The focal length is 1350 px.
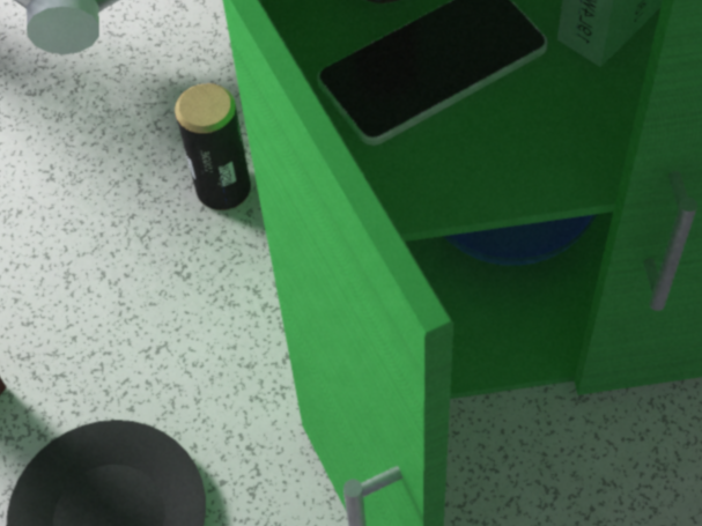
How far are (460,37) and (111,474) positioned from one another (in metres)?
0.472

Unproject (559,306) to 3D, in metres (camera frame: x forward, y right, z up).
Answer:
(1.200, 0.185, -0.039)

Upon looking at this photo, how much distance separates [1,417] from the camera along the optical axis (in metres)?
1.180

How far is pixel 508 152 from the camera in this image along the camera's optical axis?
3.129 feet

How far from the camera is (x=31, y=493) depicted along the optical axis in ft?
3.709

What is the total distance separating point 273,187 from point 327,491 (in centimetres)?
42.3

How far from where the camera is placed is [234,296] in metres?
1.232

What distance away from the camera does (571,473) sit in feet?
3.715

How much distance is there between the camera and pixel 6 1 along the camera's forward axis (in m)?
1.423

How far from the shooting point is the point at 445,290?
1.214 metres

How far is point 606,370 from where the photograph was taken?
1.128 meters

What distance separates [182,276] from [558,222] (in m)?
0.348

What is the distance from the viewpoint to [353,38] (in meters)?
1.011

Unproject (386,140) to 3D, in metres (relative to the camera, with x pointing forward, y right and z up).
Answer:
(0.963, 0.026, 0.087)

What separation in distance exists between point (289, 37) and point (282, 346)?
309 mm

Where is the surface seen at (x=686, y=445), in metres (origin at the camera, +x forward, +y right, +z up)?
(1.140, 0.282, -0.154)
